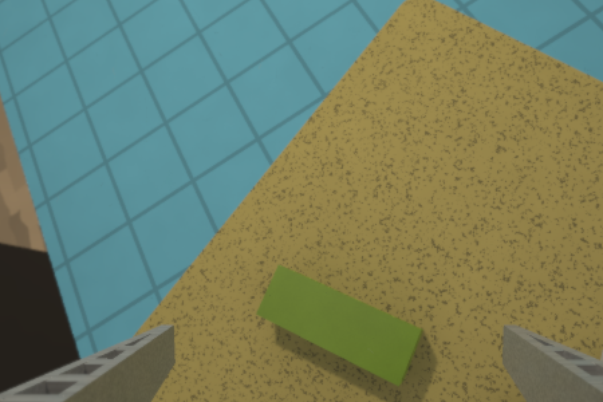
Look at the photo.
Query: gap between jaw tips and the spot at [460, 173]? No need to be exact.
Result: 6 in
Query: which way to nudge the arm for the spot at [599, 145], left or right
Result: Right
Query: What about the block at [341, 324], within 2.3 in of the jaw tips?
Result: No
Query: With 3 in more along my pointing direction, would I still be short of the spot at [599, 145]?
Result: Yes
